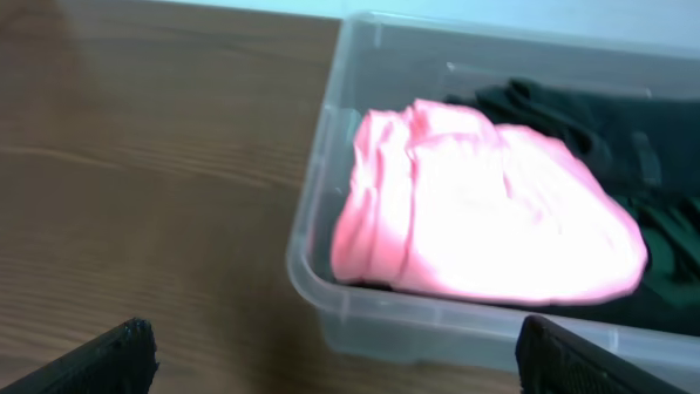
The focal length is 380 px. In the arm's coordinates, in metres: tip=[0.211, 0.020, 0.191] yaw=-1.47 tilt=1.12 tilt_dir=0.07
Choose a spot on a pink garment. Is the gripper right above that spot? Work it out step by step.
Pink garment: at (489, 219)
Spot straight below the gripper: below the image
Gap right in the image ≈ 0.099 m
Gap up in the image ≈ 0.097 m
Image right, in the arm's axes = (cos(yaw), sin(yaw)) = (cos(-1.47), sin(-1.47)) = (0.101, -0.995)
Image up, in the arm's axes = (-sin(yaw), cos(yaw)) = (0.995, 0.101)
Move = gap right * image right + gap up * image up = 0.099 * (0.101, -0.995) + 0.097 * (0.995, 0.101) = (0.107, -0.089) m
Target = tip + move = (0.211, 0.020) + (0.107, -0.089) = (0.318, -0.069) m
Length of the move = sqrt(0.107^2 + (-0.089)^2) = 0.139 m
Lined up (within 0.02 m)? 0.139 >= 0.02, so no
